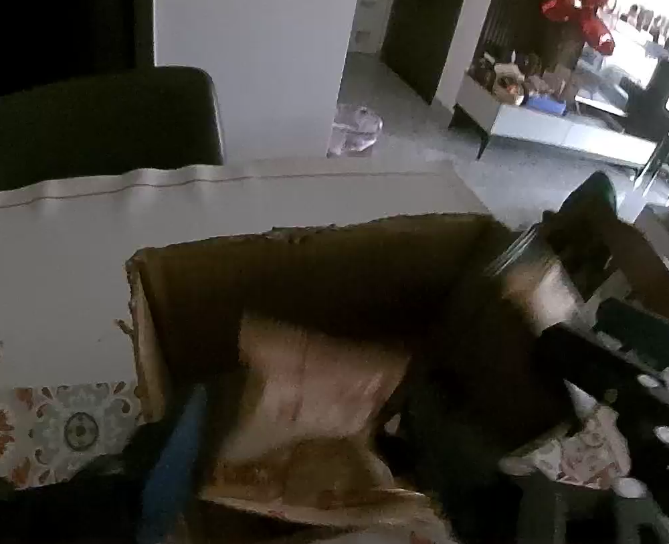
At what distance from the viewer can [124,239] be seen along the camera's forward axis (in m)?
0.394

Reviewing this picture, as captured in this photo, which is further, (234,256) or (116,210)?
(116,210)

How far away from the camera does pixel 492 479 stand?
0.252ft

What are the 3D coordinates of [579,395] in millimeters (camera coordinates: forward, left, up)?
(151, -108, -52)

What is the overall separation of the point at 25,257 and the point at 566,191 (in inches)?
103.76

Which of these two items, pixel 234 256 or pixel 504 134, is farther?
pixel 504 134

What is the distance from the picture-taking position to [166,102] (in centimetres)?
47.2

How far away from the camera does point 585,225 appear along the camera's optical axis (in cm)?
56.5

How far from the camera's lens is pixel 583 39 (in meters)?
1.857

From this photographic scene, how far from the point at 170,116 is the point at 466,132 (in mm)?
2243

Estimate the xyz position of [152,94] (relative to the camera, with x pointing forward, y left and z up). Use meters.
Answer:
(0.460, 0.232, 0.232)

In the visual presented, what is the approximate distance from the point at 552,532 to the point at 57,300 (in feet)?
1.334

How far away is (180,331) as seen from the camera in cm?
23.9

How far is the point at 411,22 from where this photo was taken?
264.9 centimetres

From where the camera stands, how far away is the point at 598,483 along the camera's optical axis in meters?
0.298

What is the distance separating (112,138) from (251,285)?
380 millimetres
